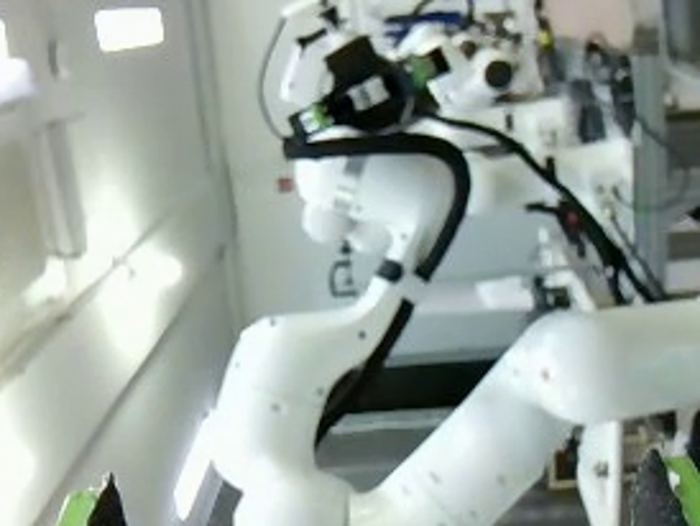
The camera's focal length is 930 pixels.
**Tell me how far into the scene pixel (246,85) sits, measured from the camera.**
623.6cm

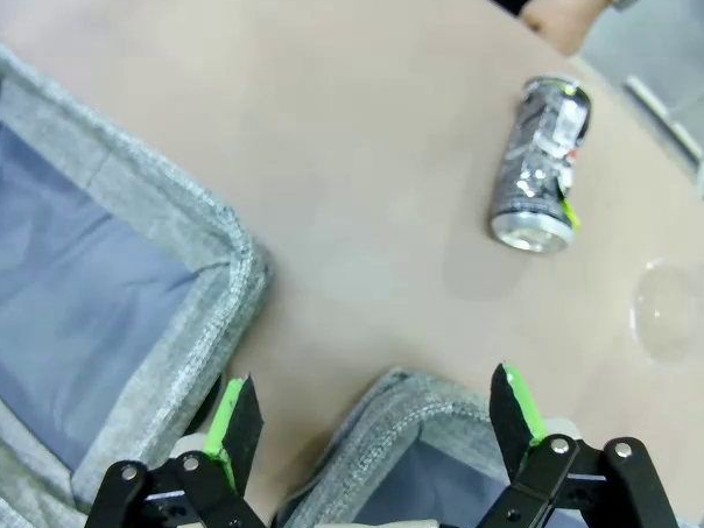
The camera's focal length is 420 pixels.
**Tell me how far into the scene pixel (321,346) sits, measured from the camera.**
24.4cm

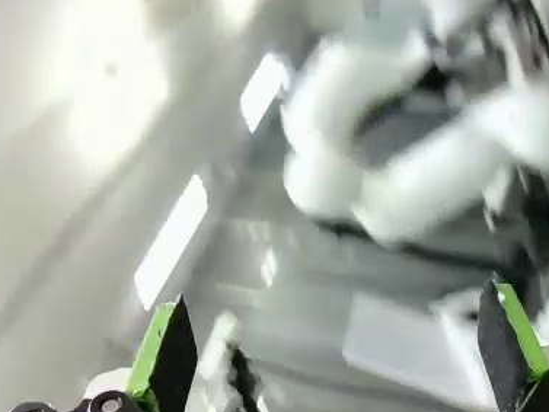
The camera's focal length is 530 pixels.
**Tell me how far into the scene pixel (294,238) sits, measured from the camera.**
390.4cm

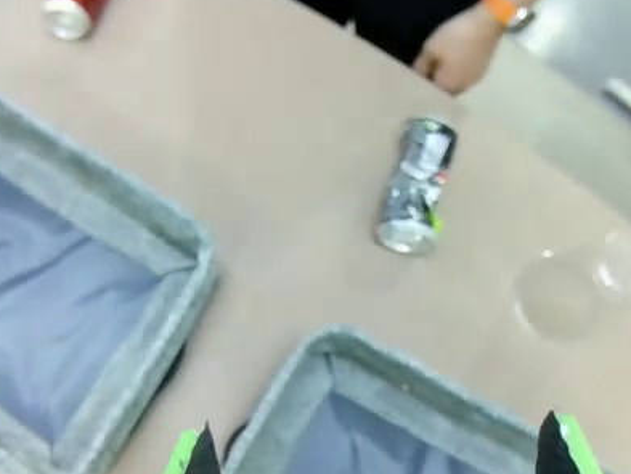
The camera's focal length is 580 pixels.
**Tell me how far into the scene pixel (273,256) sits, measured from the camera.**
48.2cm

